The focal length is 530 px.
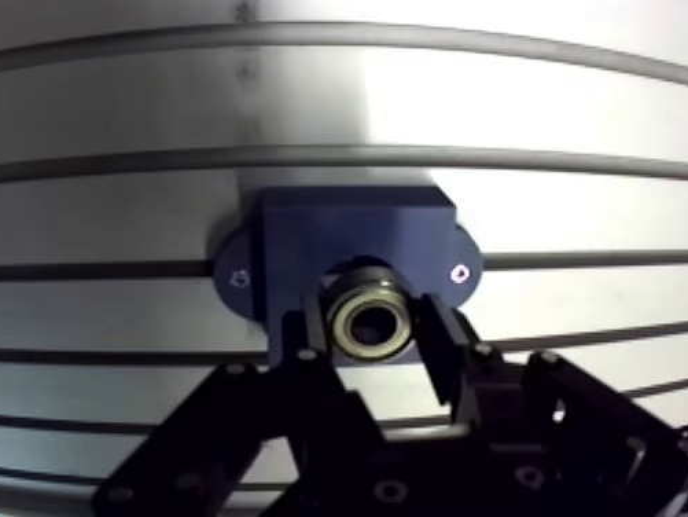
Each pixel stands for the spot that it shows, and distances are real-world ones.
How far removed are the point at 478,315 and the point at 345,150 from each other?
4.18 inches

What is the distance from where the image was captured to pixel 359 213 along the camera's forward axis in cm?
20.0

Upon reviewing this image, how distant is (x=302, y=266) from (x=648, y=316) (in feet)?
0.702

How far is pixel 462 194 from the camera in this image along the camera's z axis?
0.744ft

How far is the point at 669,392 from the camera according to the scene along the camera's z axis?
31.4cm

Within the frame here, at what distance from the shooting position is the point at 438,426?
0.958ft

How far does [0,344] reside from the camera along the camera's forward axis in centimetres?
23.0

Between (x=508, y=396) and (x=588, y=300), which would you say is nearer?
(x=508, y=396)

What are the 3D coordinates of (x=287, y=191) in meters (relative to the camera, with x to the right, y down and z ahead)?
(-0.022, -0.027, 0.210)

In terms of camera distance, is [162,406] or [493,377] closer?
[493,377]

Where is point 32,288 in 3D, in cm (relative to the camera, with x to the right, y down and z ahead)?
(-14.7, 1.4, 21.9)

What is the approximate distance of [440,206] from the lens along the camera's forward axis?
0.667 ft

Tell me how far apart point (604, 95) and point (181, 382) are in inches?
9.78

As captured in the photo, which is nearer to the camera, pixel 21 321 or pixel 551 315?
pixel 21 321

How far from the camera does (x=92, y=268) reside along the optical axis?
0.224 metres

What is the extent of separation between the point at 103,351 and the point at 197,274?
0.215 ft

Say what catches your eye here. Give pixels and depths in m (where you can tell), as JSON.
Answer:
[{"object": "dark blue block-shaped housing", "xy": [353, 234], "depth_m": 0.202}, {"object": "small bright screw", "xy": [464, 271], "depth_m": 0.232}, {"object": "brass-toned inner ring", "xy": [371, 316]}, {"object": "slotted aluminium bench", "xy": [523, 150], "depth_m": 0.227}]

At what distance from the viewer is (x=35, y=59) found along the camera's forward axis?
0.179 metres
